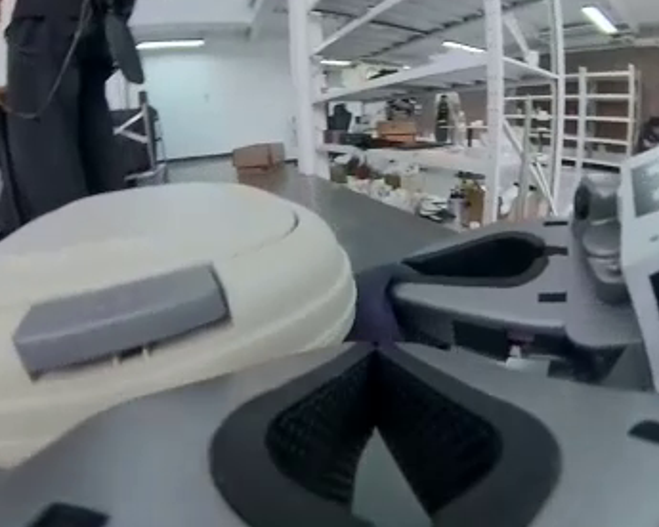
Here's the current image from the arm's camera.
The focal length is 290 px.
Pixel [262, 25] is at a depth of 390 centimeters.
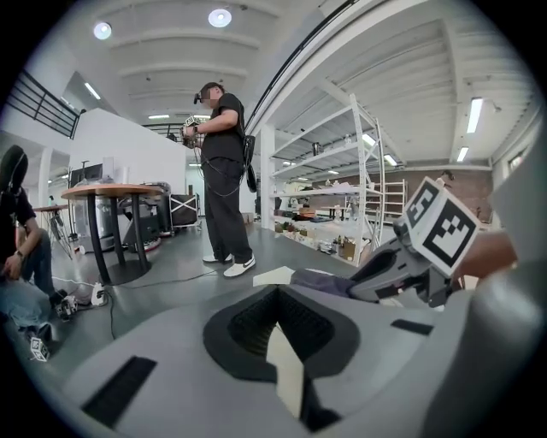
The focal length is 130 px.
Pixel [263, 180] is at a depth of 270 centimeters.
